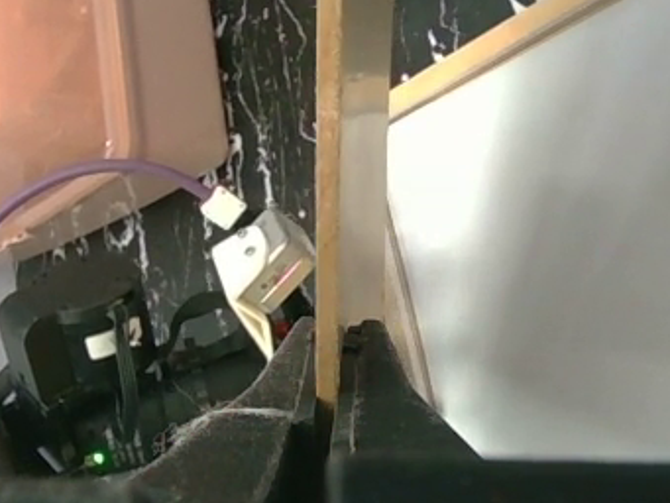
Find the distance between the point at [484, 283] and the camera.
Relative to the camera, the point at [484, 283] sits at a depth of 52.3 centimetres.

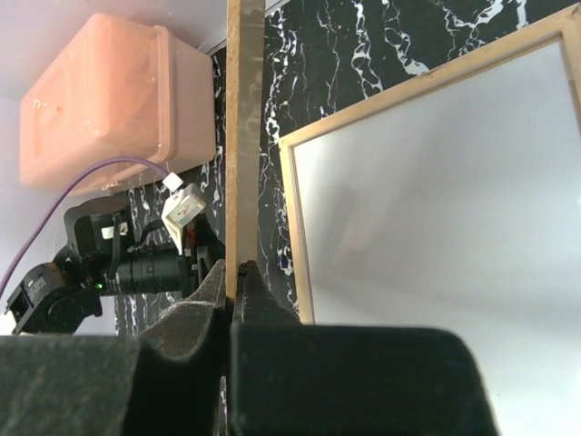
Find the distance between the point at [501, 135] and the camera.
Relative to the camera, the point at [501, 135] sits at a depth of 38.6 centimetres.

